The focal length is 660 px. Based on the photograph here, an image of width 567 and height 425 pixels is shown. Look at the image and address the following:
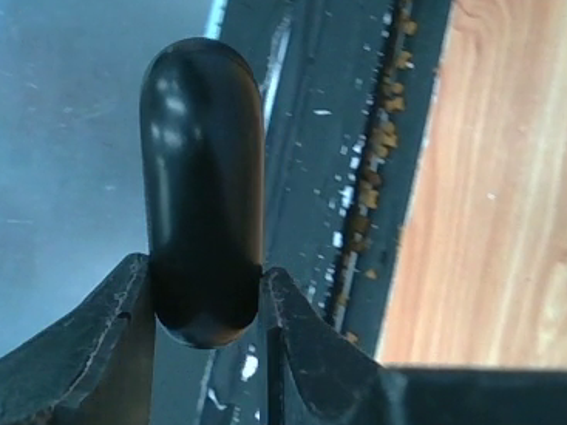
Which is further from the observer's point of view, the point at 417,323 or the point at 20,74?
the point at 20,74

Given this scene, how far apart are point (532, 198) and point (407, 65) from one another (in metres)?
0.099

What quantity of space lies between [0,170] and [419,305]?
380mm

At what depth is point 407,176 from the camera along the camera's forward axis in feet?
1.128

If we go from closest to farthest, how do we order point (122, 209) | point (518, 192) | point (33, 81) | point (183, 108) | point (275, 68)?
point (183, 108), point (518, 192), point (275, 68), point (122, 209), point (33, 81)

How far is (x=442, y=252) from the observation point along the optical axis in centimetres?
31.9

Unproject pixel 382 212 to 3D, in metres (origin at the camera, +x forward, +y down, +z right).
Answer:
(0.350, 0.000, 0.051)

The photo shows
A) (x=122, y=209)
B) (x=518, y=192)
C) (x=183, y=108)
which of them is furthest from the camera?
(x=122, y=209)

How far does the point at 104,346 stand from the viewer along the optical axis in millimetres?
95

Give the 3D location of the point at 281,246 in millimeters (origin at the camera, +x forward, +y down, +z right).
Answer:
(371, 19, -2)

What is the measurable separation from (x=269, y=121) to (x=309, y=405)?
325mm

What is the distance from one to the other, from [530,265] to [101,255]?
27.9 centimetres

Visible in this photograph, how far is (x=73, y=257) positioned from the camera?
1.532 feet

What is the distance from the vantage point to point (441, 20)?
34.4cm

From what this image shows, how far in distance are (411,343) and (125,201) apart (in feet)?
0.721

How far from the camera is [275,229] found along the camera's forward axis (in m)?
0.374

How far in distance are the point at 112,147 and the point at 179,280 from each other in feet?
1.156

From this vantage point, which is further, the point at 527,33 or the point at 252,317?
the point at 527,33

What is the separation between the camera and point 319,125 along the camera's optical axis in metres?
0.369

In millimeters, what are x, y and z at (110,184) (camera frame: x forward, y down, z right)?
(456, -20, -121)

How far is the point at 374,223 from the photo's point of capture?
1.154 ft

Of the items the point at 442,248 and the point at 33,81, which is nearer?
the point at 442,248

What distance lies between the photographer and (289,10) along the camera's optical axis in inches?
15.31
